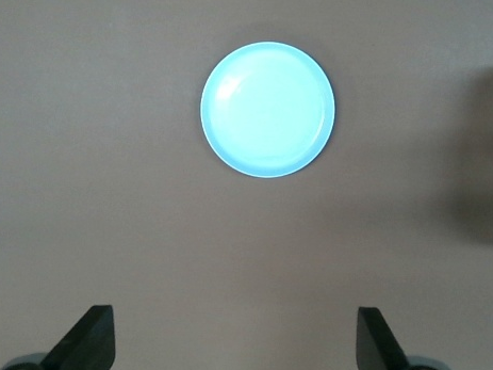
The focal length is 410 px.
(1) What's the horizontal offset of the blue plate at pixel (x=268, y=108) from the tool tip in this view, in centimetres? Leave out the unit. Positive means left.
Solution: -2.1
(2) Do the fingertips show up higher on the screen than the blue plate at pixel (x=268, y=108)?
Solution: no
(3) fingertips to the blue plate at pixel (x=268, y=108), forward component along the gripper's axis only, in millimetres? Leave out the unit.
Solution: 429
